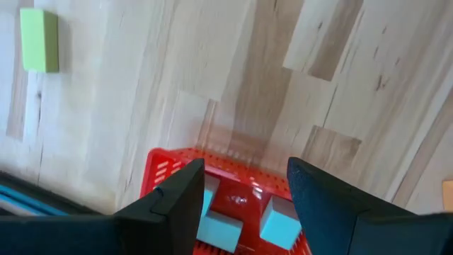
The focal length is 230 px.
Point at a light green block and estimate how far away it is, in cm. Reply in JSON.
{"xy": [38, 20], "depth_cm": 22.9}
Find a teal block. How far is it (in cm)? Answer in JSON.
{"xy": [280, 227], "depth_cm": 19.9}
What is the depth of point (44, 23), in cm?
22.8
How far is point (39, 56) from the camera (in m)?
0.24
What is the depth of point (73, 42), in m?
0.24
